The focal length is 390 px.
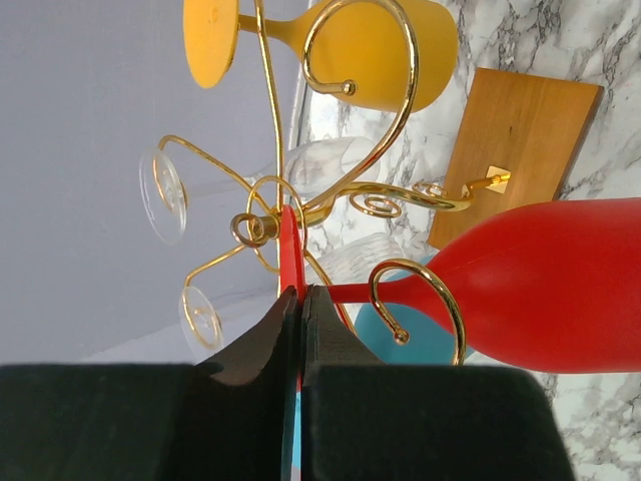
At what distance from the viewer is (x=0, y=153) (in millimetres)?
445

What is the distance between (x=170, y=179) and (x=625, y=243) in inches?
10.20

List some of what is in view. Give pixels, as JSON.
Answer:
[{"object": "red wine glass", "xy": [541, 286]}, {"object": "wine glass rack", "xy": [396, 130]}]

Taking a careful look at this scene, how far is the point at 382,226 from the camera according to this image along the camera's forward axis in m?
0.584

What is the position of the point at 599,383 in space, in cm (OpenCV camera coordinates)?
(28.9, 14.4, 40.7)

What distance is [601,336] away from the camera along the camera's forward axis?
14.3 centimetres

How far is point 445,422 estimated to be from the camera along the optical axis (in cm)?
3.0

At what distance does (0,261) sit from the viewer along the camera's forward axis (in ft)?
1.607

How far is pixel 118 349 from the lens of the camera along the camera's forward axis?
0.645 meters

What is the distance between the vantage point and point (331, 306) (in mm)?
119

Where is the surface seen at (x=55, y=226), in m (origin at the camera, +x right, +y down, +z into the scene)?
(-0.356, -0.025, 0.516)

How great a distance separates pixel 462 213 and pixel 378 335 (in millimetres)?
257

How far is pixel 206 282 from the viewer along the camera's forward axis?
0.727 metres

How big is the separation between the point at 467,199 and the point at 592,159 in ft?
0.485

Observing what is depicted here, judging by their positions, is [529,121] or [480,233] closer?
[480,233]

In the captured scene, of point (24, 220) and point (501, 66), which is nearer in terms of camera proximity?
point (501, 66)

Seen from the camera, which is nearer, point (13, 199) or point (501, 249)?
point (501, 249)

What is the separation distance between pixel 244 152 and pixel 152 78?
0.184 meters
